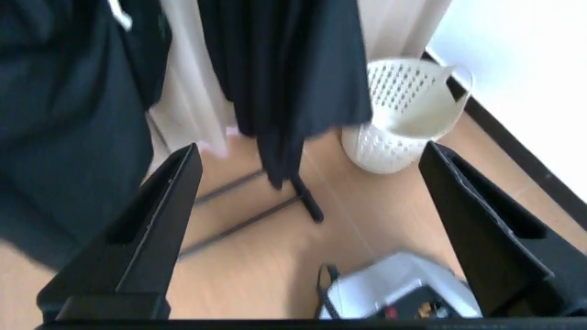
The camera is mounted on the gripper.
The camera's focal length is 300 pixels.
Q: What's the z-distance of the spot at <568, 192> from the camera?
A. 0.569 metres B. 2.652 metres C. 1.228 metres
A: C
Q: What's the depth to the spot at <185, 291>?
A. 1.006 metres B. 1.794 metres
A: A
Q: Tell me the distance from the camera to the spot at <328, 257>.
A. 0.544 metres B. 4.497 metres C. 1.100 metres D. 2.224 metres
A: C
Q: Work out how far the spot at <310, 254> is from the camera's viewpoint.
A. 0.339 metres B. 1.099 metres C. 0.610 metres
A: B
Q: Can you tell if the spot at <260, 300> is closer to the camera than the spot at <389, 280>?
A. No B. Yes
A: A
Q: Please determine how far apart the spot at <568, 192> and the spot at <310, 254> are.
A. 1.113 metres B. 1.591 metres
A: A
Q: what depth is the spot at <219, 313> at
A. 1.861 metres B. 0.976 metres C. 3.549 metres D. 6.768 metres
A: B
